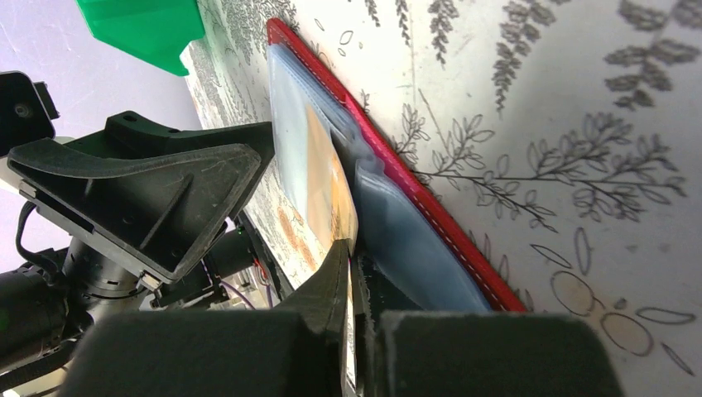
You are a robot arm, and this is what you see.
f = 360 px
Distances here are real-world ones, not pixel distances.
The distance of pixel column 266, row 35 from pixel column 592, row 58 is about 16 centimeters.
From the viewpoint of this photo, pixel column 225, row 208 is 18 centimeters away.
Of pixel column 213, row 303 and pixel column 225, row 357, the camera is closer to pixel column 225, row 357.
